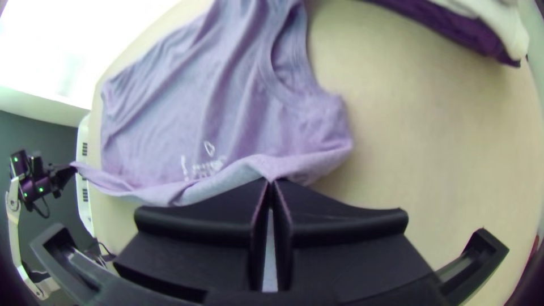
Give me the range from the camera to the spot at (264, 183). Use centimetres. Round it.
9
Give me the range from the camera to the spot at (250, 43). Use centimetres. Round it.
21
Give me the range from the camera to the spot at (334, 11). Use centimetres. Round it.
19
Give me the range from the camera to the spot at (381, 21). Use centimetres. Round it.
17
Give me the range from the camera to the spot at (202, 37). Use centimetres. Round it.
26
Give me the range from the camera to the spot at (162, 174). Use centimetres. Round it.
26
